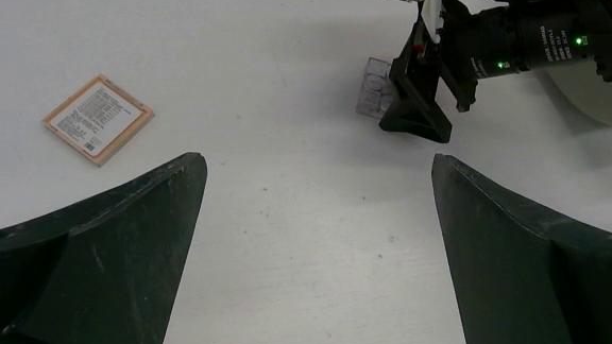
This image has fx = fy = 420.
Query: Is the flat peach palette more than 0.033 m in width? Return a boolean.
Result: true
